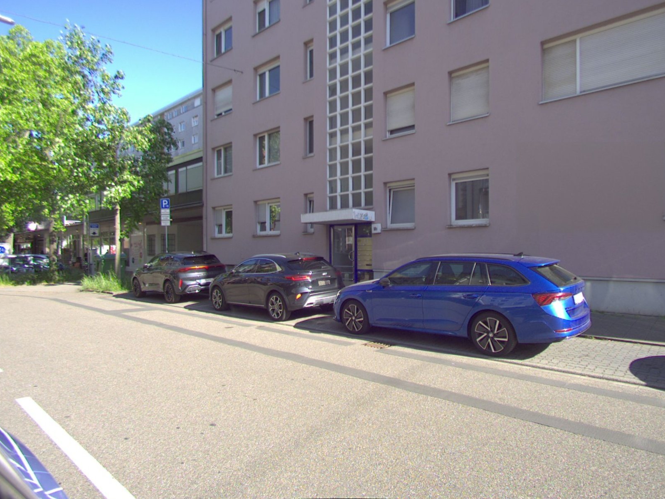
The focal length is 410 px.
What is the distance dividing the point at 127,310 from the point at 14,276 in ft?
48.9

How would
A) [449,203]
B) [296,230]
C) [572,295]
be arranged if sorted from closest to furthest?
[572,295]
[449,203]
[296,230]

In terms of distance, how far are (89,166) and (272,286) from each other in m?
14.2

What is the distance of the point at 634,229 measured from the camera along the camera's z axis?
8.32 metres

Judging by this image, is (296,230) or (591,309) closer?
(591,309)

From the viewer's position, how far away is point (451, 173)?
443 inches

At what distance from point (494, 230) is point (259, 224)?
10.4 m

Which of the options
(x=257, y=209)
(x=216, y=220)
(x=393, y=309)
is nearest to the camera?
(x=393, y=309)

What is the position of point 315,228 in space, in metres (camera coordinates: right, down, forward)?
(-0.61, -0.75, 14.90)

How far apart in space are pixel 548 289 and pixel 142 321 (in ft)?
27.8

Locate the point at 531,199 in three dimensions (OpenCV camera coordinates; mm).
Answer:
(4779, -1167, 9751)

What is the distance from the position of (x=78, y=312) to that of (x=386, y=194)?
9.37 meters

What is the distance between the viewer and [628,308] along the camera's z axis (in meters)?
8.37

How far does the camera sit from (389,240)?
41.5ft

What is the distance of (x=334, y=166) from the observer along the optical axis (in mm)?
14982

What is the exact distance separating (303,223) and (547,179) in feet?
24.2

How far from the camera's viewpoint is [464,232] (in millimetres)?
10917

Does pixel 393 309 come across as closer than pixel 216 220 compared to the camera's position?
Yes

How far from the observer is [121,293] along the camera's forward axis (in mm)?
16979

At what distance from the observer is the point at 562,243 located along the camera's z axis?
9259 millimetres

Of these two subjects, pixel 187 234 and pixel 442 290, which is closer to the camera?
pixel 442 290

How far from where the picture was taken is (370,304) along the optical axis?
7524 mm

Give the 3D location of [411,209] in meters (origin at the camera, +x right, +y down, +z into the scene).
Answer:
(2.41, -1.18, 12.48)
